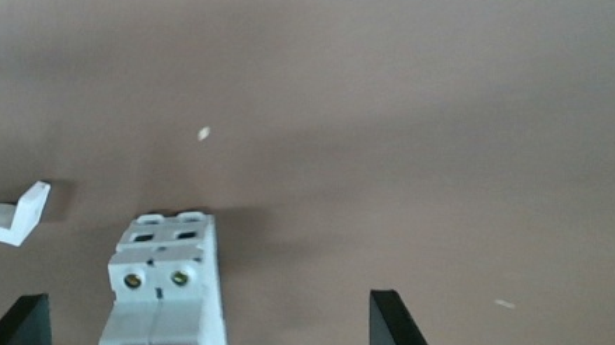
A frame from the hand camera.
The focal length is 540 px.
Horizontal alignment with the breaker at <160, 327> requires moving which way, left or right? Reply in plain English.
For alignment with the breaker at <160, 327>, the direction of travel is left.

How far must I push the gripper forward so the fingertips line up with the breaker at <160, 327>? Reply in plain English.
The fingertips would draw even with the breaker at <160, 327> after a forward move of 2.1 centimeters.

